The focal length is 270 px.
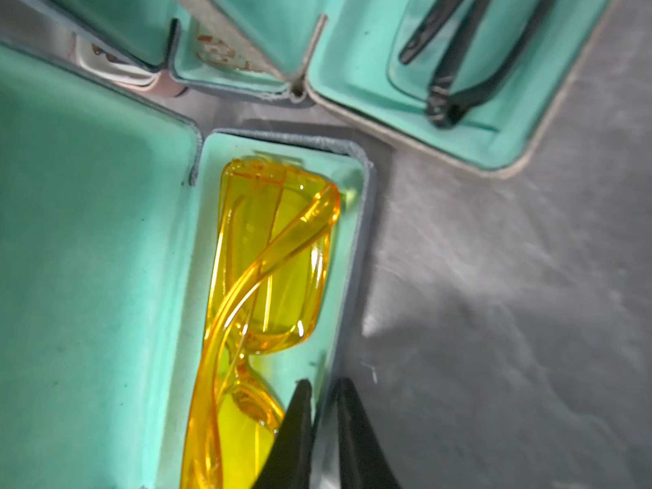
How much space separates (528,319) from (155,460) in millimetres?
152

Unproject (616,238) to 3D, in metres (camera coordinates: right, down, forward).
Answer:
(0.073, -0.002, 0.073)

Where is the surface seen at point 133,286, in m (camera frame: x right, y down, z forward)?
(-0.078, 0.016, 0.107)

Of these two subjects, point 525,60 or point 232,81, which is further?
point 232,81

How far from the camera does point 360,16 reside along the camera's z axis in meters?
0.087

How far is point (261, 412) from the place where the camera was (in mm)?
98

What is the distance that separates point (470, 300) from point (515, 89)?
5.4 centimetres

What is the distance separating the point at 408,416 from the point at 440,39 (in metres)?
0.108

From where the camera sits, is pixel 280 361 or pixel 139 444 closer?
pixel 280 361

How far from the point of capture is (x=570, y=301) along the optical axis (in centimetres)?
7.7

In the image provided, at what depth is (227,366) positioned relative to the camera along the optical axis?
9.8 cm

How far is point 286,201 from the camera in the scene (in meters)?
0.094

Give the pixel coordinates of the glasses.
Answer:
(266, 275)

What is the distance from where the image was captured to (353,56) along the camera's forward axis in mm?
88

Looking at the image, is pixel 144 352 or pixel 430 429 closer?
pixel 430 429

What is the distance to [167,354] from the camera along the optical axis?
11.4 cm

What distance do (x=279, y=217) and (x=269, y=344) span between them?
0.134 feet

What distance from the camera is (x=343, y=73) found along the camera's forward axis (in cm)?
8.8
